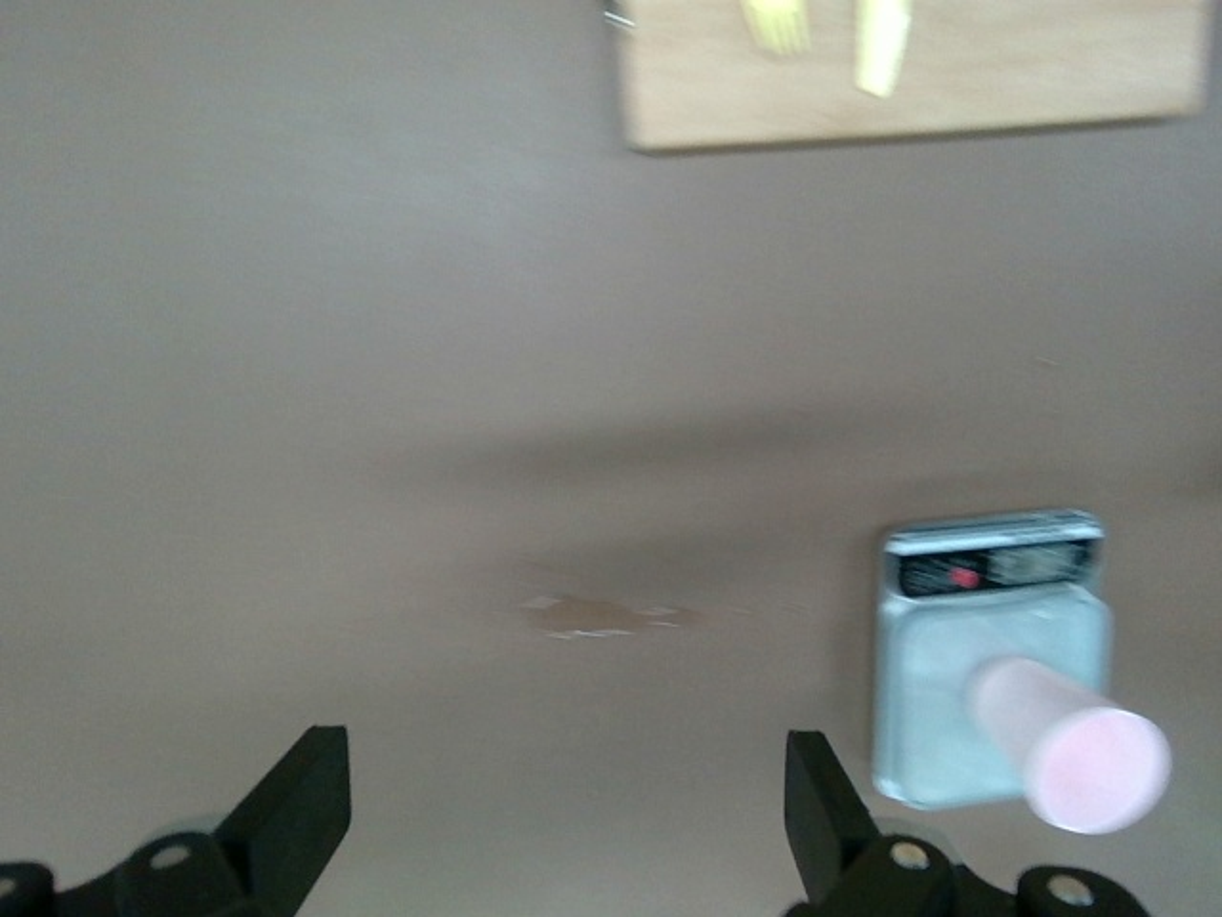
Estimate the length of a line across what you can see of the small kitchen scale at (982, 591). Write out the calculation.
Physical size ≈ 15.4 cm
Opposite edges: (877, 659), (1108, 659)
Size in the image = 1108 - 877 = 231 px
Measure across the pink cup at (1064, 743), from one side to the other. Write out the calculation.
Physical size ≈ 7.1 cm
Opposite edges: (1032, 807), (1091, 691)
Size in the image = √((1091 - 1032)² + (807 - 691)²) = 130 px
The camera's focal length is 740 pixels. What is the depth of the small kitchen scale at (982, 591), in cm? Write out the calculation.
Distance from the camera = focal length × physical size / size in the image = 740 × 15.4 / 231 = 49.3 cm
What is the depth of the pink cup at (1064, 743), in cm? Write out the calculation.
Distance from the camera = focal length × physical size / size in the image = 740 × 7.1 / 130 = 40.4 cm
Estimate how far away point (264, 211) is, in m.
0.410
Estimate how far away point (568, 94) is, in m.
0.410
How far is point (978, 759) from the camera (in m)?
0.498
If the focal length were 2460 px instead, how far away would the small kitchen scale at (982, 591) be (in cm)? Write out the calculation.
Distance from the camera = focal length × physical size / size in the image = 2460 × 15.4 / 231 = 164.0 cm
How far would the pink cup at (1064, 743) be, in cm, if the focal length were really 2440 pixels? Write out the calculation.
Distance from the camera = focal length × physical size / size in the image = 2440 × 7.1 / 130 = 133.3 cm
